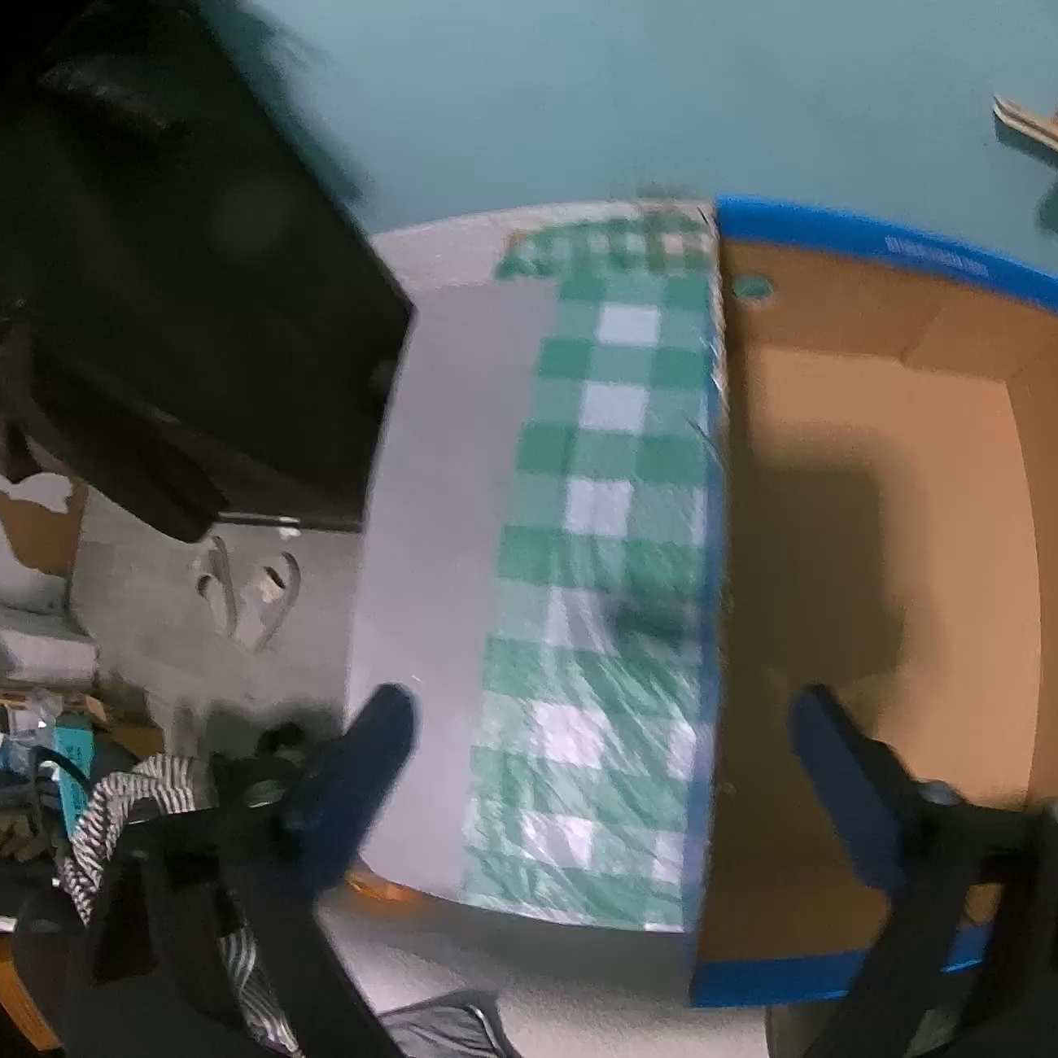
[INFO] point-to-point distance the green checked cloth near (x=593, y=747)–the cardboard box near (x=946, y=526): 22.1 cm.
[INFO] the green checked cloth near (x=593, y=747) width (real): 11.1 cm.
